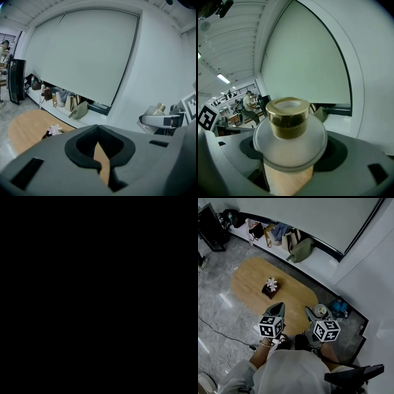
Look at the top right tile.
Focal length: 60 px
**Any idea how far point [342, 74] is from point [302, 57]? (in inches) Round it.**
about 24 in

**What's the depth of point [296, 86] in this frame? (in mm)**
about 1135 mm

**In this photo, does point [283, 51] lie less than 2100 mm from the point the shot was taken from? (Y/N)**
Y

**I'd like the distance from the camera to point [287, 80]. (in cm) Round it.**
about 128 cm

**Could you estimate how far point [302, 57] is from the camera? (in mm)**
about 775 mm

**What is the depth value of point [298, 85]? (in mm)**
about 1087 mm

